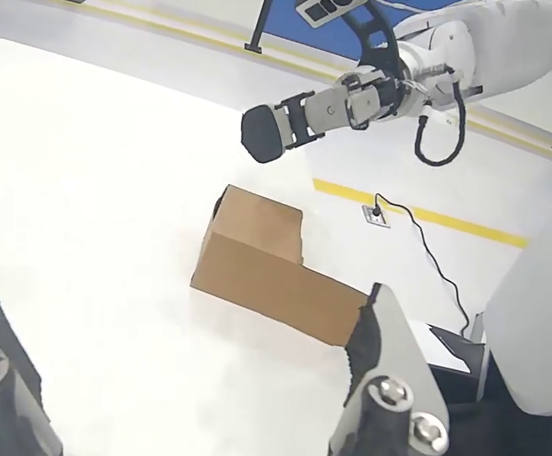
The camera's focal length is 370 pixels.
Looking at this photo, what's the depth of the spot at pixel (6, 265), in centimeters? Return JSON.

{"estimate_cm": 28.4}

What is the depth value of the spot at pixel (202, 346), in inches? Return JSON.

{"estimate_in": 12.5}

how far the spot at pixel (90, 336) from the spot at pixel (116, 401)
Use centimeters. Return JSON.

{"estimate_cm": 6.1}

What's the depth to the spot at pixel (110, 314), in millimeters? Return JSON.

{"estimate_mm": 298}

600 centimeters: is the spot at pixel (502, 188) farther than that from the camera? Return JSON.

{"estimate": false}

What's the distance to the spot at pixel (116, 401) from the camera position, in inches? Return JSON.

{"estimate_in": 9.8}

